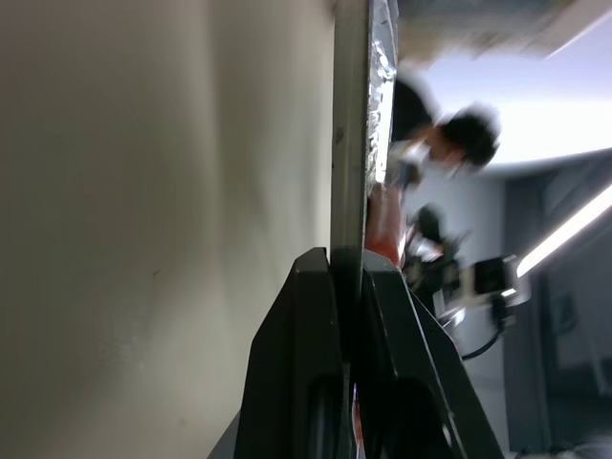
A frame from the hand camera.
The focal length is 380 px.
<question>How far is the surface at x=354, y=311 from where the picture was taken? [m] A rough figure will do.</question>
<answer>About 0.07 metres.</answer>
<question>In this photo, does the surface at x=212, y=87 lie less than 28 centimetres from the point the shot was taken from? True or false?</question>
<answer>True.</answer>
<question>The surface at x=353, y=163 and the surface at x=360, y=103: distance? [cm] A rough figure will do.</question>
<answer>About 1 centimetre.</answer>
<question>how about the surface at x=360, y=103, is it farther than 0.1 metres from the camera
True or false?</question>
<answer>False.</answer>
